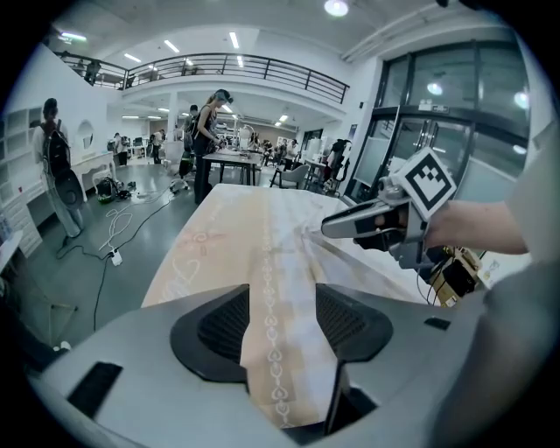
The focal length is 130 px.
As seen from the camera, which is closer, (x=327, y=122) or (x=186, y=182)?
(x=186, y=182)

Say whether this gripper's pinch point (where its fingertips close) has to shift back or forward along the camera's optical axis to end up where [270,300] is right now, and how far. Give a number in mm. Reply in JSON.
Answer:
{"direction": "forward", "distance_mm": 90}

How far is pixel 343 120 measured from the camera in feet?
10.929

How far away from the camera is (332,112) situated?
10.327 ft

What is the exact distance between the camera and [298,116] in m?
4.586

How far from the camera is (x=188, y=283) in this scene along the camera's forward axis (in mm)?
184

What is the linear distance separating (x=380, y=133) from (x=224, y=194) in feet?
13.210

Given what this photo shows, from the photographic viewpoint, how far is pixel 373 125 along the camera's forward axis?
2675mm

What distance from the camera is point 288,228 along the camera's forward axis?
39.3 cm

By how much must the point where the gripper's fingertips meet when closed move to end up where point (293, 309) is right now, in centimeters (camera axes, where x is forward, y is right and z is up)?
(8.4, 1.0, -9.1)

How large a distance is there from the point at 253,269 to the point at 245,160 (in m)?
1.461

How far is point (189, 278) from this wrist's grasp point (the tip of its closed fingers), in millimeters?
194

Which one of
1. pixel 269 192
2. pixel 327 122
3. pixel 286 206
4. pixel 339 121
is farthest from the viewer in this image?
pixel 327 122

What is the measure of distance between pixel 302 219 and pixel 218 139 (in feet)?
5.776

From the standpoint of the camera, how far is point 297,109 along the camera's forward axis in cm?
392.6

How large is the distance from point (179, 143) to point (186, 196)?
1.009 m

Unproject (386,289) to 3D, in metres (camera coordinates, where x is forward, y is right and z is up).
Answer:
(0.251, 0.252, -0.164)

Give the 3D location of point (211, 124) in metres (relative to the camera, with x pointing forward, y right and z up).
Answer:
(1.368, -0.926, 1.270)

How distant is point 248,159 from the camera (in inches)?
58.85

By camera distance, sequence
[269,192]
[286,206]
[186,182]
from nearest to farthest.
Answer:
[286,206], [269,192], [186,182]

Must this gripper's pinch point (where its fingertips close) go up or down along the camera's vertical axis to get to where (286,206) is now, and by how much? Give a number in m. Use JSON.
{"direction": "up", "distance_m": 0.113}

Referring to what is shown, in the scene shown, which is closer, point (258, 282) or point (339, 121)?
point (258, 282)

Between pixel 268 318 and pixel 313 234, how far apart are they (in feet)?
0.882

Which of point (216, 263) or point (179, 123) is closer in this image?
point (216, 263)

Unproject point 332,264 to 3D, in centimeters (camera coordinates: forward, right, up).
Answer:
(29.9, 12.0, -10.3)

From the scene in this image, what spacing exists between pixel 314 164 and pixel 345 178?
0.933 m

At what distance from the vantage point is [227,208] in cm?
41.4
